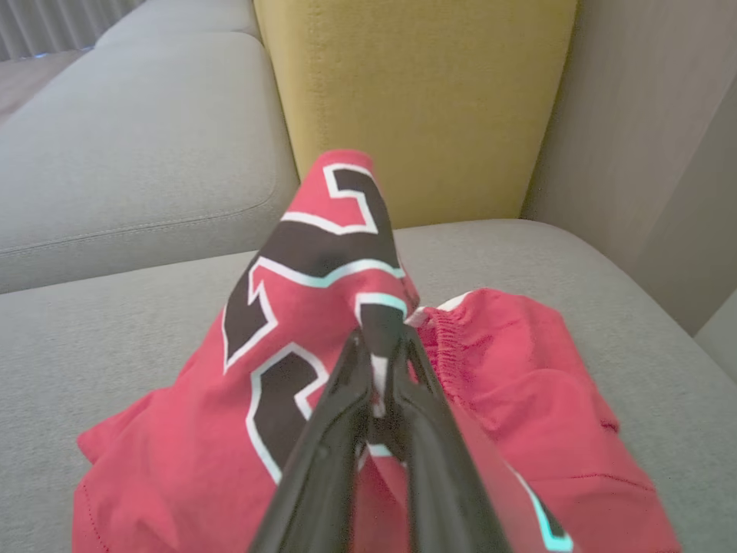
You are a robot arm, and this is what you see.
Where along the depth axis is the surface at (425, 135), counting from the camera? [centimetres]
43.6 centimetres.

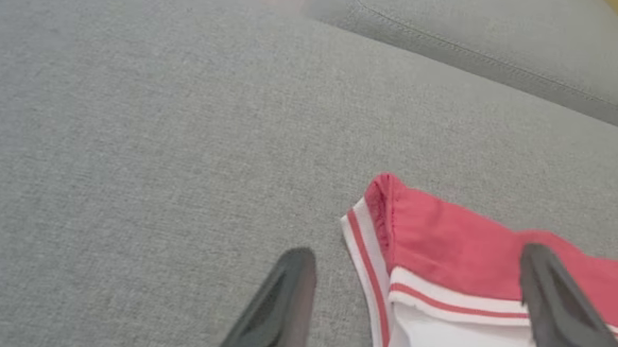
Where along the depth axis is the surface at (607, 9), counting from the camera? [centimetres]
89.2 centimetres.

